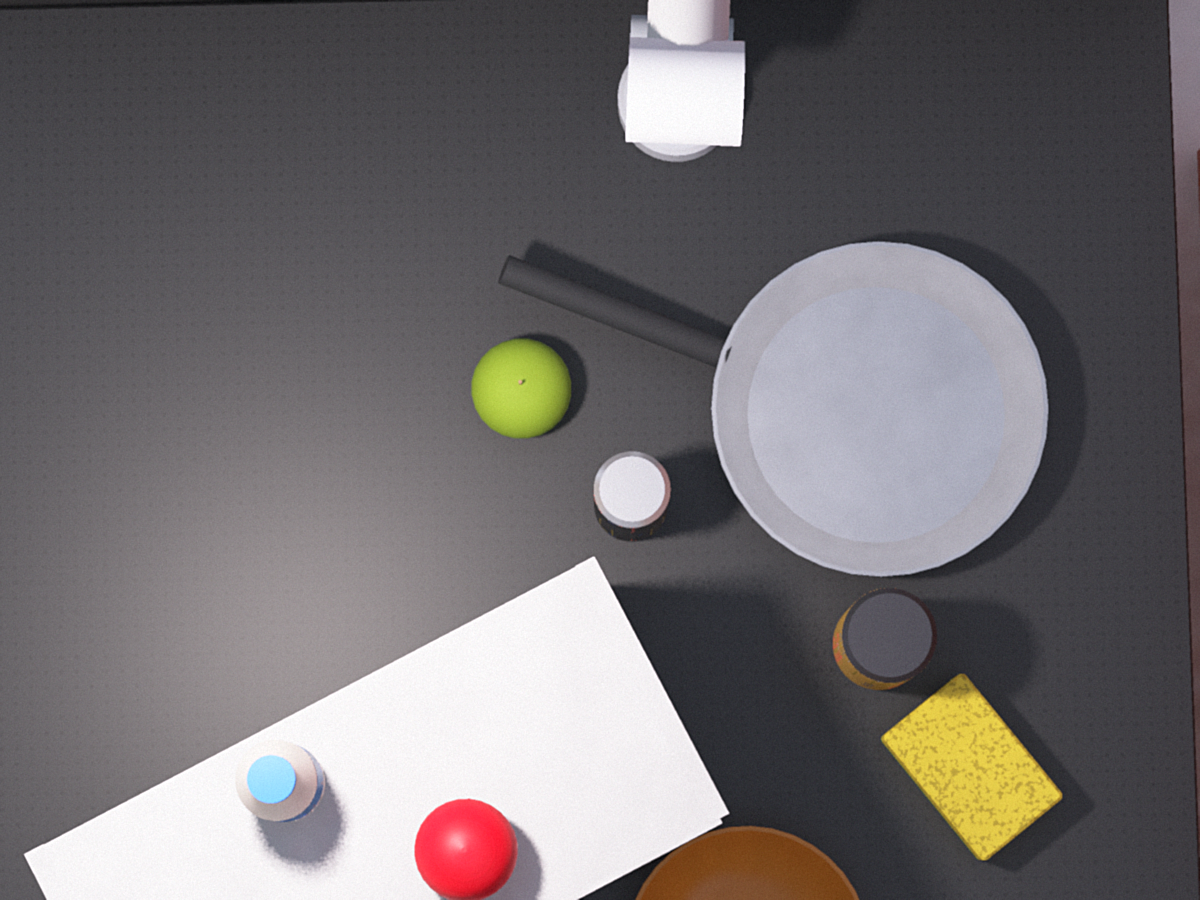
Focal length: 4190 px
Work out how far the ball at (465, 849) is from the camera's viewpoint.
1) 265 cm
2) 125 cm

1) 265 cm

Depth estimate for the bottle at (279, 781), please.
1) 521 cm
2) 130 cm
3) 260 cm
4) 1042 cm

3) 260 cm

How far does the camera sit from the sponge at (971, 767)?
1) 297 cm
2) 462 cm

1) 297 cm

depth of the surface at (516, 39)
1) 306 cm
2) 1530 cm
3) 523 cm
4) 895 cm

1) 306 cm

the surface at (407, 822) further than 380 cm from cam
1) Yes
2) No

2) No

Would you say the surface at (765, 828) lies more than 200 cm from where the camera is?
1) No
2) Yes

2) Yes

